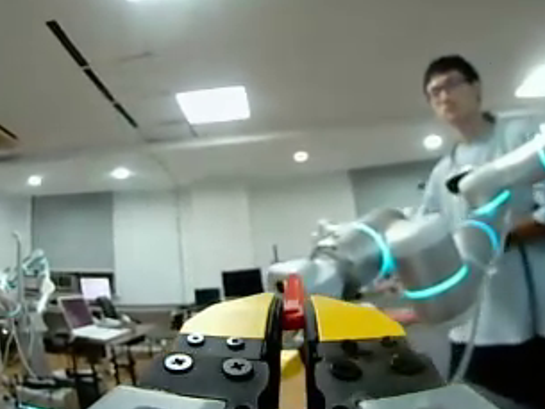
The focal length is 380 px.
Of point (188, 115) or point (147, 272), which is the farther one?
point (147, 272)

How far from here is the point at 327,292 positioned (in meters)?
0.51

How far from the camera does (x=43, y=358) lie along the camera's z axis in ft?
7.83

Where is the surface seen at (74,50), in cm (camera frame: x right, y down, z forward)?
(-140.9, -99.8, 222.2)

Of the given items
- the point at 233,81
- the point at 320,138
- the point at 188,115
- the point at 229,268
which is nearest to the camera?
the point at 233,81

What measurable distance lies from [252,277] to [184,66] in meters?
2.80

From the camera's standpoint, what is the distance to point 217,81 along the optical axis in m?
2.91

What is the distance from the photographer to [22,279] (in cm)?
253.4

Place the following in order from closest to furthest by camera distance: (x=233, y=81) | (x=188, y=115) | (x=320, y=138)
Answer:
(x=233, y=81) → (x=188, y=115) → (x=320, y=138)

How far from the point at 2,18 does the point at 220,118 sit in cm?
223.4

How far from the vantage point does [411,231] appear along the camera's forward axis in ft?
1.72

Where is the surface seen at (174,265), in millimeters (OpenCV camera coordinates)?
(-1343, 865, 5072)

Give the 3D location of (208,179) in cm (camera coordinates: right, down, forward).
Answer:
(-85.9, -32.0, 501.8)

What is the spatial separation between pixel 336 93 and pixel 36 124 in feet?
9.73

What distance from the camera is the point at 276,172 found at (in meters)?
4.95

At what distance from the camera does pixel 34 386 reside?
208.1 centimetres

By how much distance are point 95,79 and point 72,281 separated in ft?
12.95

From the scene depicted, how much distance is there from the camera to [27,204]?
568.0 centimetres

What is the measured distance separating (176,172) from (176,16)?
9.105 feet

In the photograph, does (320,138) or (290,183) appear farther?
(290,183)

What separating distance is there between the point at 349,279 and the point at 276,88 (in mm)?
2818

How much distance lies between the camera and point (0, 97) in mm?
2583
